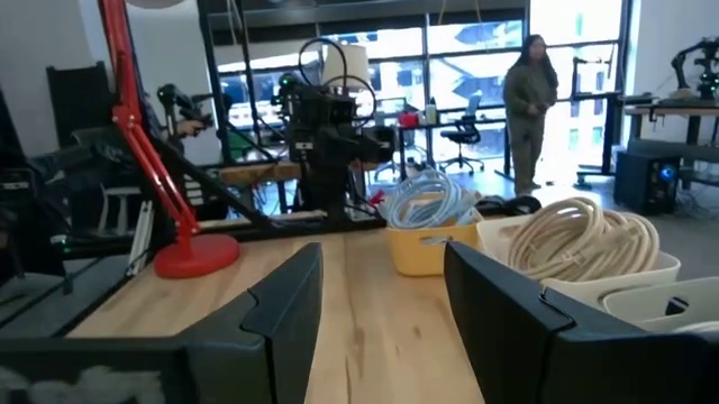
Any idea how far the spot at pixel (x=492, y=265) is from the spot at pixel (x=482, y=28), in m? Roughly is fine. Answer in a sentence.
The spot at pixel (x=492, y=265) and the spot at pixel (x=482, y=28) sit about 4.93 meters from each other.

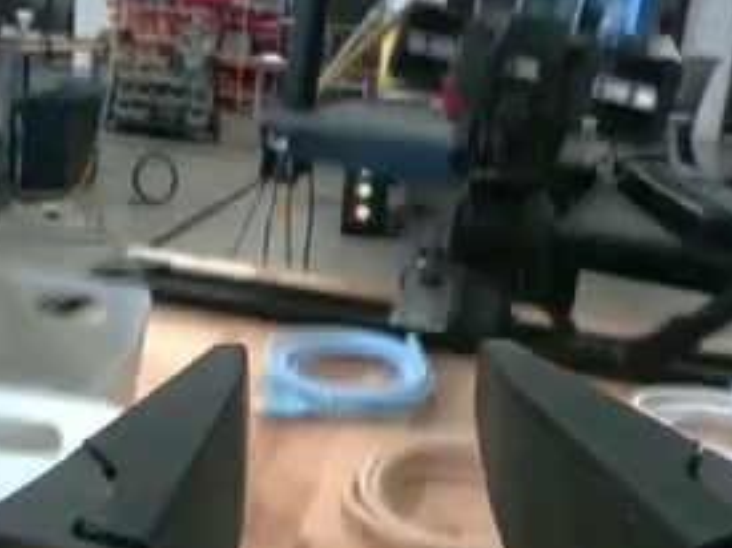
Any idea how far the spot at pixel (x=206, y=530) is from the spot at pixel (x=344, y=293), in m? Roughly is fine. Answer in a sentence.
The spot at pixel (x=206, y=530) and the spot at pixel (x=344, y=293) sit about 0.86 meters from each other.

